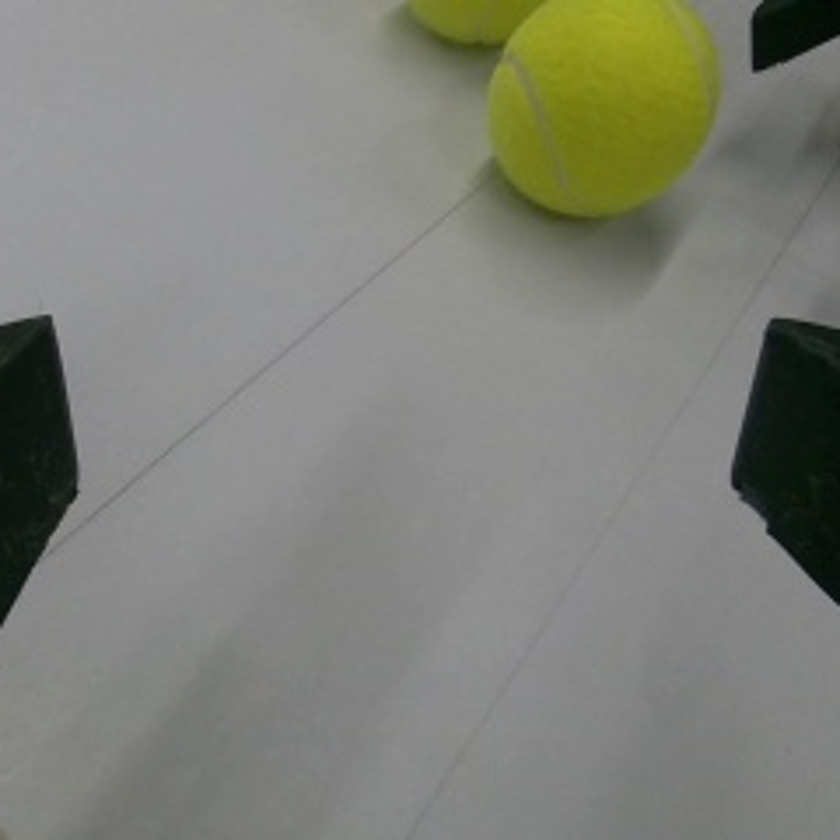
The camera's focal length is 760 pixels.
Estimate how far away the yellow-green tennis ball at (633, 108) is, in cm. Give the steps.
True size ≈ 6.3 cm
Edge pixels: (491, 108), (715, 108)
Size in the image = 715 - 491 = 224 px
Depth = focal length × true size / size in the image = 760 × 6.3 / 224 = 21.4 cm
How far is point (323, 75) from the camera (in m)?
0.277
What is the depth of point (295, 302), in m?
0.212
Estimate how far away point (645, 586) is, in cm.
18.1
